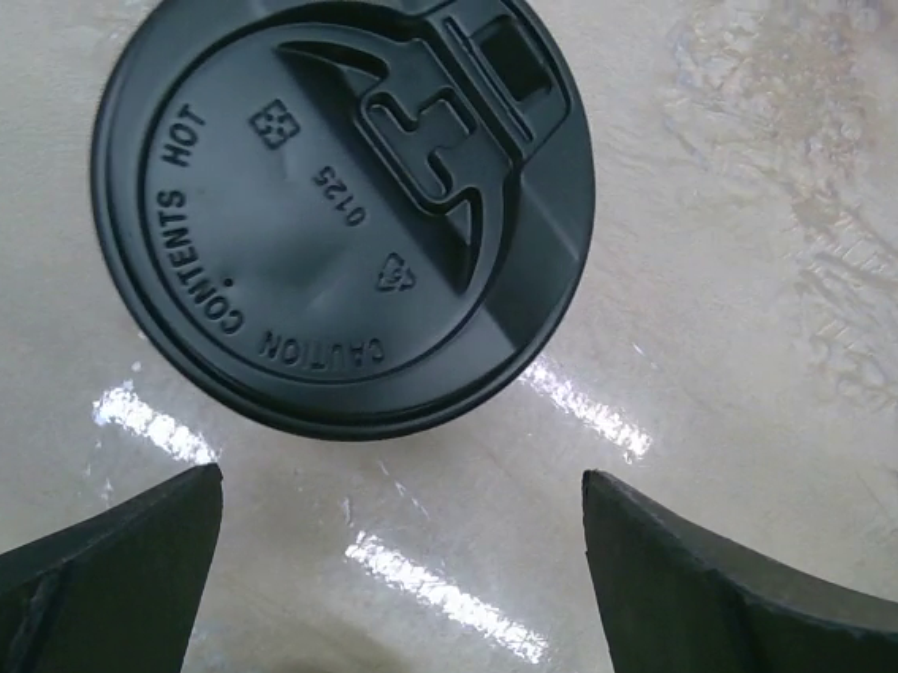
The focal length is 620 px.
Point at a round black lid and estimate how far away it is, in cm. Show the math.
Location: (344, 190)
Edge pixels: (97, 219), (591, 219)
Size in the image = 591 − 97 = 494 px
Actual size ≈ 8.1 cm
Distance from the camera = focal length × actual size ÷ size in the image = 620 × 8.1 ÷ 494 = 10.2 cm
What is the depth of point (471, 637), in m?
0.235
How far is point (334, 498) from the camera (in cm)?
22.3
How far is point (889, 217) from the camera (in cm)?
24.8
